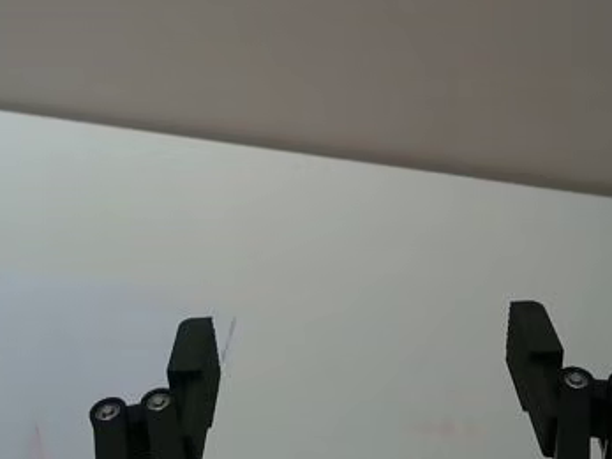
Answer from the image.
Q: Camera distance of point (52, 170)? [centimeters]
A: 42.5 cm
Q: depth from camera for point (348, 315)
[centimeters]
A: 35.9 cm
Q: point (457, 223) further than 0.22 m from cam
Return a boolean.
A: True
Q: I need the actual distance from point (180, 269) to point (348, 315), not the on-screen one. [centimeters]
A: 9.1 cm
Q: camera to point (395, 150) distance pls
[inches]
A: 18.5 in
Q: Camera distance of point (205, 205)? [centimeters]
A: 41.2 cm
